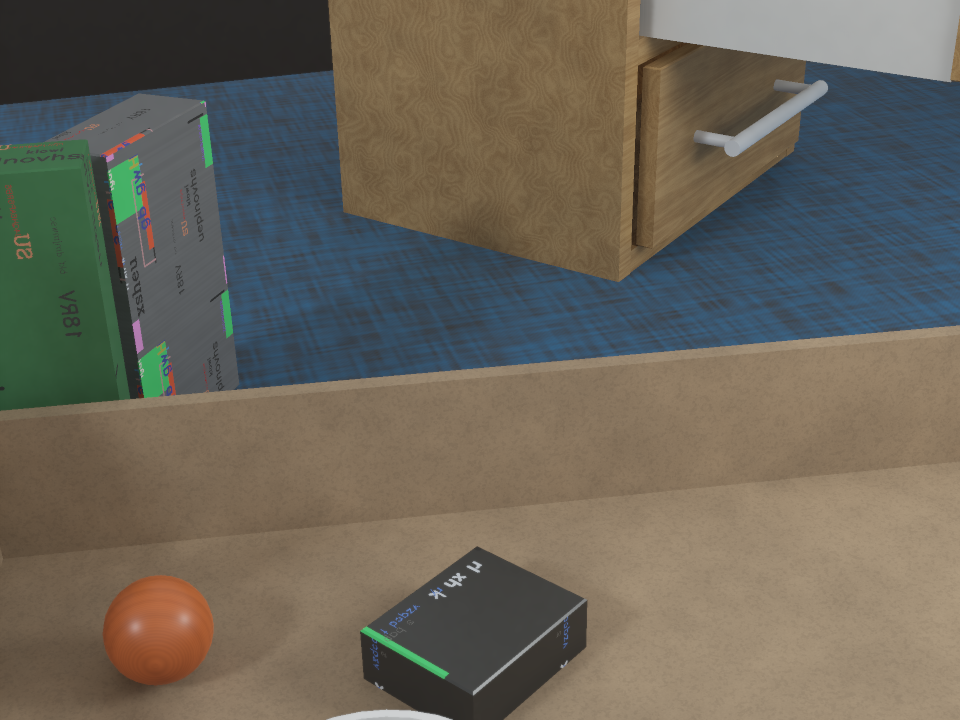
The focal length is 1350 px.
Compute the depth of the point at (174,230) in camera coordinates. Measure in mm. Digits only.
673
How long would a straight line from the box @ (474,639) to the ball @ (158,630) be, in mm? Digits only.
121
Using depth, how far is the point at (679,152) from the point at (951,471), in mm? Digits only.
296
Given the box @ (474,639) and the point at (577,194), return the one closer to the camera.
box @ (474,639)
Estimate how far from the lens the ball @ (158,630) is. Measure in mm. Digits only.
517
